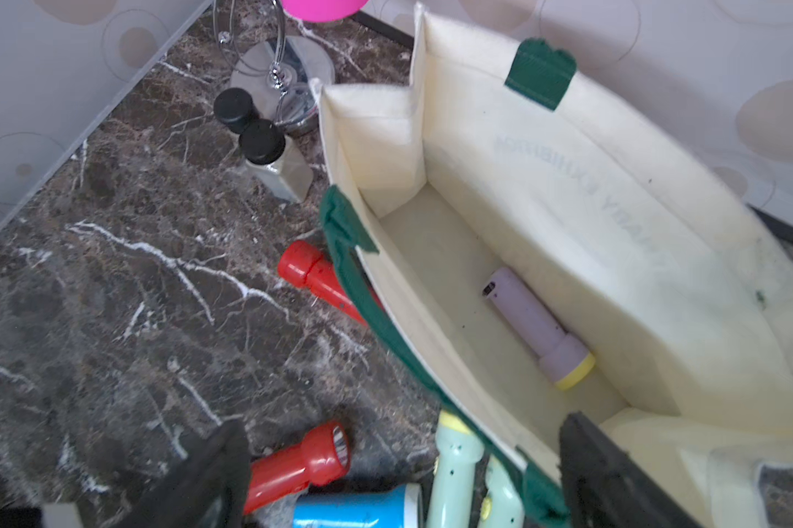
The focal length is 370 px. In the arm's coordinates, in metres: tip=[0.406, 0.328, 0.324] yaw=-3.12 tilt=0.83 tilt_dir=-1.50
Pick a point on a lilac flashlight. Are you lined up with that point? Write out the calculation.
Lilac flashlight: pixel (565, 358)
Where the gripper would land if lowered vertically: (422, 391)
Error right in the picture ≈ 0.136 m
Error up in the picture ≈ 0.030 m
Picture right, in the arm's axes = (cos(yaw), sin(yaw)) = (cos(-3.12), sin(-3.12)) = (-1.000, -0.022)
Picture up, in the arm's axes = (-sin(yaw), cos(yaw)) = (0.022, -1.000)
Move = error right × picture right + error up × picture up = 0.136 × (-1.000, -0.022) + 0.030 × (0.022, -1.000) = (-0.135, -0.033) m
Target = tip + move = (0.406, 0.328) + (-0.135, -0.033) = (0.271, 0.295) m
Distance to move = √((-0.135)² + (-0.033)²) = 0.139 m
Lined up (within 0.02 m)? 0.139 ≥ 0.02, so no
